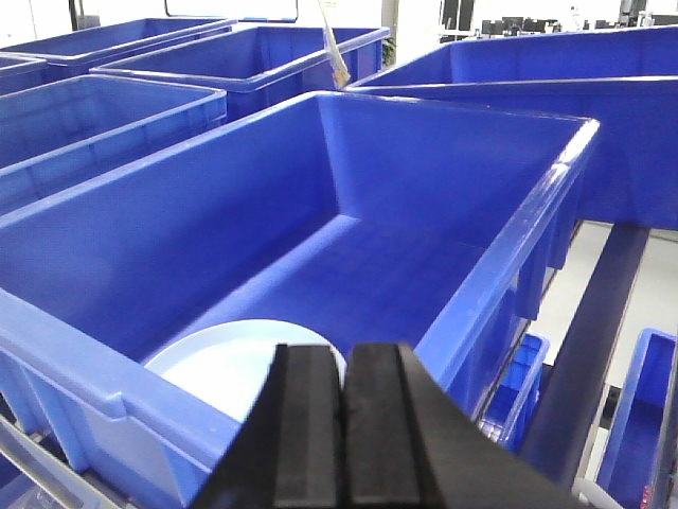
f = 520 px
<question>Measure pixel <360, 262> to pixel <622, 202>, straight line. [cm] Tell me briefly.</question>
<answer>Looks like 30.4 cm.</answer>
<question>Where in the image can you see a dark frame bar?</question>
<answer><593, 329></answer>
<question>Do you see a plate anywhere?</question>
<answer>Yes.</answer>
<question>From where the camera stands, is pixel <130, 73> or pixel <199, 448> closer? Tell me briefly.</question>
<answer>Closer: pixel <199, 448></answer>
